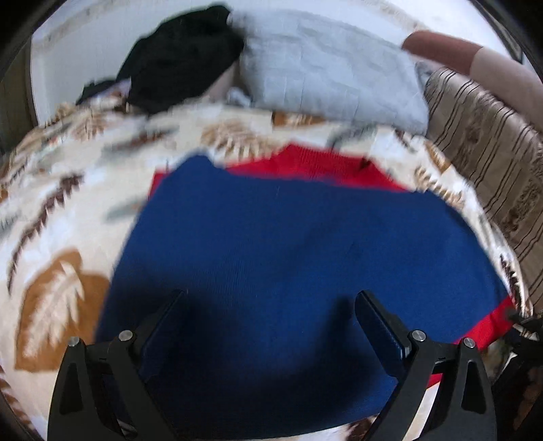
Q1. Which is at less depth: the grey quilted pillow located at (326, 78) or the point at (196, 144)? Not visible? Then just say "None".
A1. point at (196, 144)

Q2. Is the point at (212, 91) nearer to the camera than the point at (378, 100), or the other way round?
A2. point at (378, 100)

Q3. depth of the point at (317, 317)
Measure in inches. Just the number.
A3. 4.4

